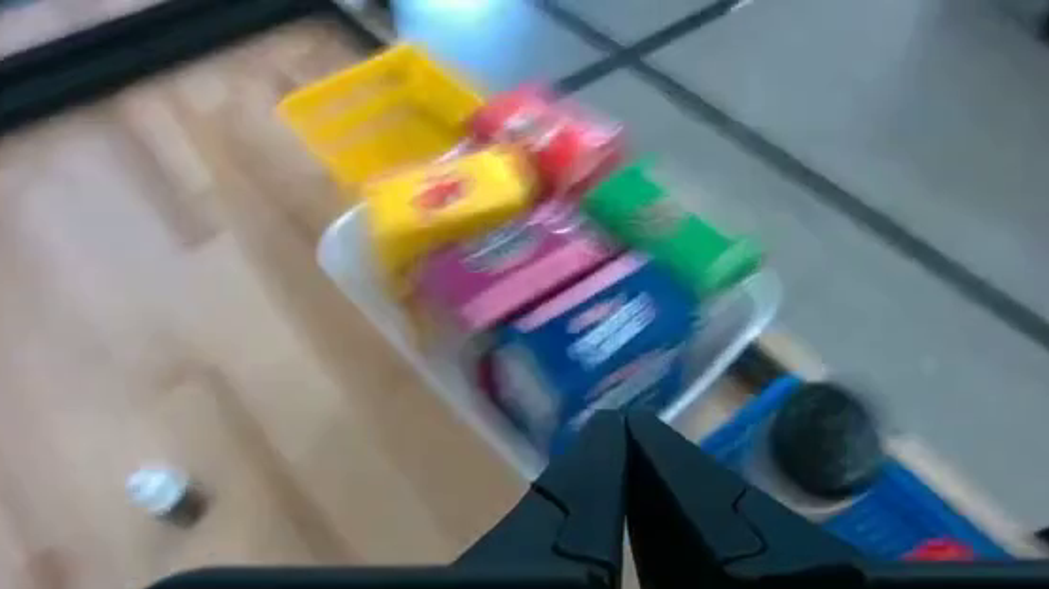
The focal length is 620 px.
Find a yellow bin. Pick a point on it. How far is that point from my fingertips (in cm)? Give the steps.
Where the fingertips would meet: at (635, 442), depth ≈ 10.9 cm
Yellow bin: at (379, 116), depth ≈ 45.1 cm
Ahead = object depth − fingertip depth = 45.1 − 10.9 = 34.2 cm
Right of the fingertips ≈ -15.5 cm
Down from the fingertips ≈ -18.0 cm
Straight-line distance = √(ahead² + right² + down²) = √(34.2² + (-15.5)² + (-18.0)²) = 41.6 cm
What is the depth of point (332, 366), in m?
0.368
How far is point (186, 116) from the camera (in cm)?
48.6
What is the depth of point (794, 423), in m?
0.236
